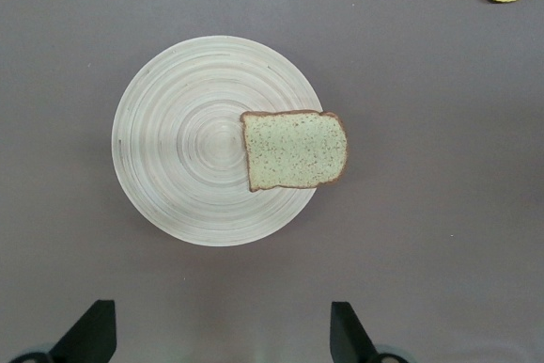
Relative to my gripper, is the bread at (296, 149) on the left or the right?

Confirmed: right.

Relative to my gripper, is the plate at (177, 133) on the left or the right?

Confirmed: left.

how far up or down should you move the gripper, in its own frame, to line up on the plate at (177, 133)?

Target offset 8.4 cm up.

What's the remaining forward stroke to the plate at (177, 133)?

About 36.6 cm, forward only.

